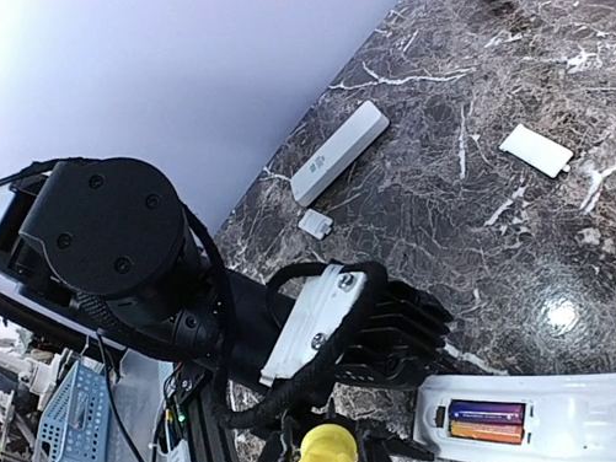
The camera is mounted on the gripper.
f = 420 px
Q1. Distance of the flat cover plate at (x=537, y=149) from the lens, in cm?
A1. 26.7 centimeters

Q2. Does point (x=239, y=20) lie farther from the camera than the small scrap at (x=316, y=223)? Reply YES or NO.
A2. YES

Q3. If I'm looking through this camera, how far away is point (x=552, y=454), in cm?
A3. 15.3 centimeters

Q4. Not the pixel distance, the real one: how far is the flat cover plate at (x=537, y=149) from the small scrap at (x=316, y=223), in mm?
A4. 243 millimeters

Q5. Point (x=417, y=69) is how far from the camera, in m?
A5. 0.450 meters

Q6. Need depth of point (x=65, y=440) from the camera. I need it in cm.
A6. 56.1 centimeters

